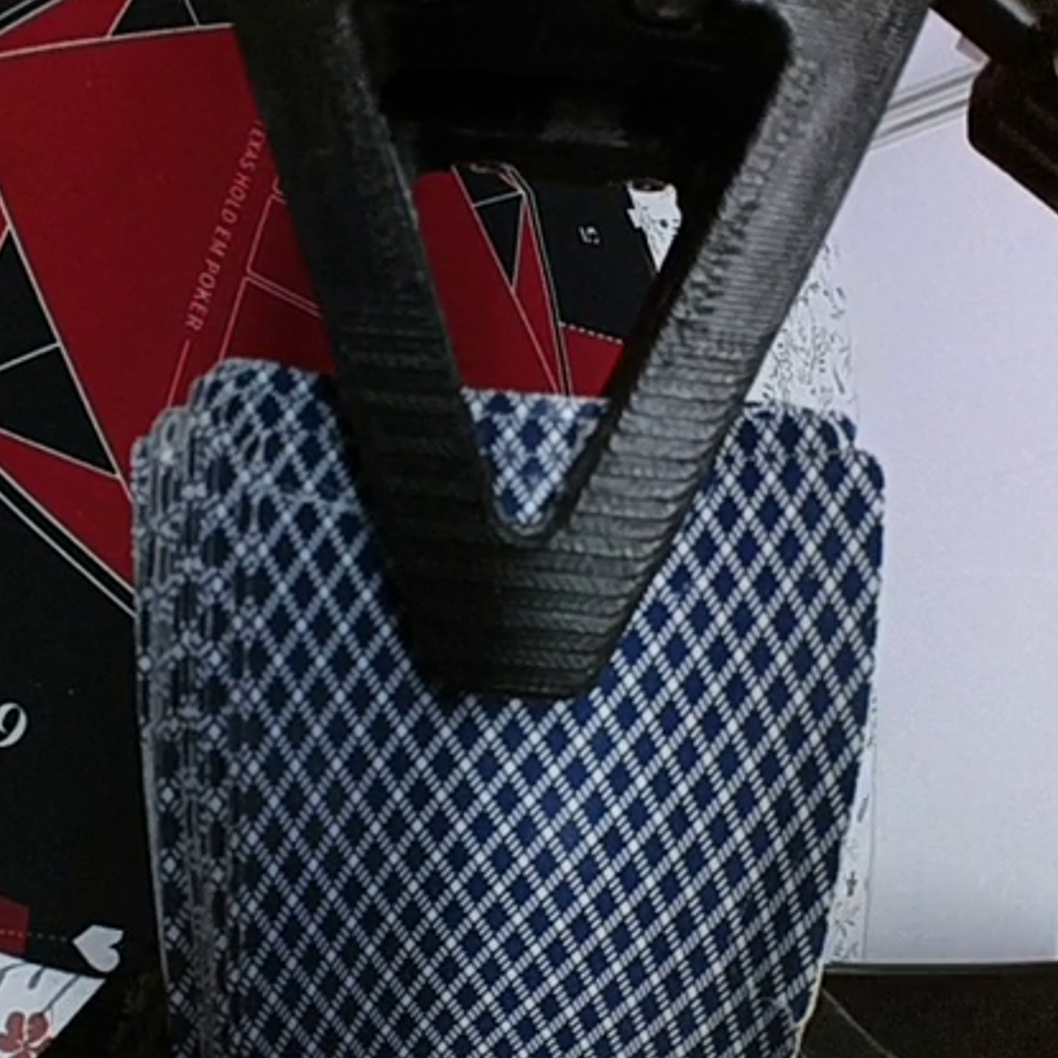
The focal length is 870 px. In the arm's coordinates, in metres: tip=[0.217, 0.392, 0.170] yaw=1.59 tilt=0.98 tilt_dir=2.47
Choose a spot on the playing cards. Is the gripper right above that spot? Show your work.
Playing cards: at (516, 809)
Going straight down, the gripper lands at: (454, 940)
Error right in the picture ≈ -0.012 m (measured in the arm's xy plane; from this camera angle, the point appears right of the landing spot)
Error up in the picture ≈ 0.018 m
Picture right, in the arm's axes = (cos(yaw), sin(yaw)) = (cos(1.59), sin(1.59)) = (-0.019, 1.000)
Picture up, in the arm's axes = (-sin(yaw), cos(yaw)) = (-1.000, -0.019)
Move = error right * picture right + error up * picture up = -0.012 * (-0.019, 1.000) + 0.018 * (-1.000, -0.019) = (-0.018, -0.012) m
Target = tip + move = (0.217, 0.392) + (-0.018, -0.012) = (0.199, 0.380) m
Distance to move = sqrt((-0.018)^2 + (-0.012)^2) = 0.022 m
Lined up (within 0.02 m)? 0.022 >= 0.02, so no
